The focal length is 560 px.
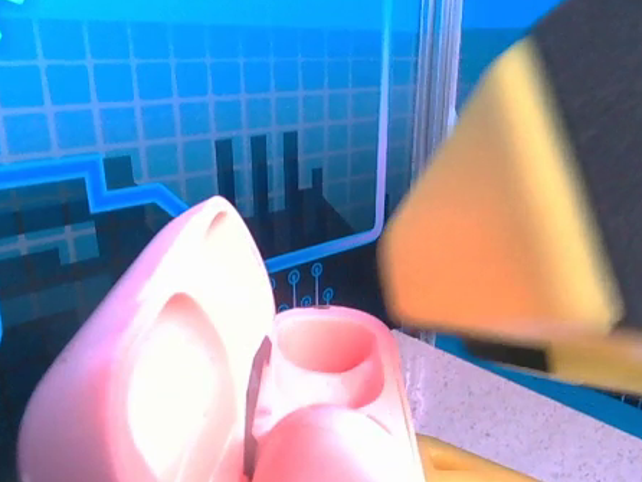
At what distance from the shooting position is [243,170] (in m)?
0.587

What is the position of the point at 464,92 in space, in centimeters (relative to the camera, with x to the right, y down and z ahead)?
(18.3, -18.9, 72.3)

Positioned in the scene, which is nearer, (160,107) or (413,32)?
(160,107)

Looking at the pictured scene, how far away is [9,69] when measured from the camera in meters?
0.421

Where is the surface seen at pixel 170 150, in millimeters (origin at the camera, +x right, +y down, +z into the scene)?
(-141, -84, 526)

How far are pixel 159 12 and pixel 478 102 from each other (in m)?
0.486

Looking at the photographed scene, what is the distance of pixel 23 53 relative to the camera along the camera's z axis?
426 millimetres

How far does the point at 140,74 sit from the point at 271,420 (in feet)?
1.562

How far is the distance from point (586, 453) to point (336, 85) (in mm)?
472

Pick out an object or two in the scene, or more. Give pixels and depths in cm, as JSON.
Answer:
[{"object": "pink charging case", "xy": [219, 464], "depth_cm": 6.1}]

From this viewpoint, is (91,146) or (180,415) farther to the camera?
(91,146)

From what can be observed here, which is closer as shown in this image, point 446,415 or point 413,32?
point 446,415

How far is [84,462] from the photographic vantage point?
0.155 feet

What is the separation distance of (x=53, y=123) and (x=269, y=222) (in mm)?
247

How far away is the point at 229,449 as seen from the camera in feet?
0.210

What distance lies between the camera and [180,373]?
62 millimetres

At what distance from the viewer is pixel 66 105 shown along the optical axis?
455 mm

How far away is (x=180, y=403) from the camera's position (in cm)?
6.0
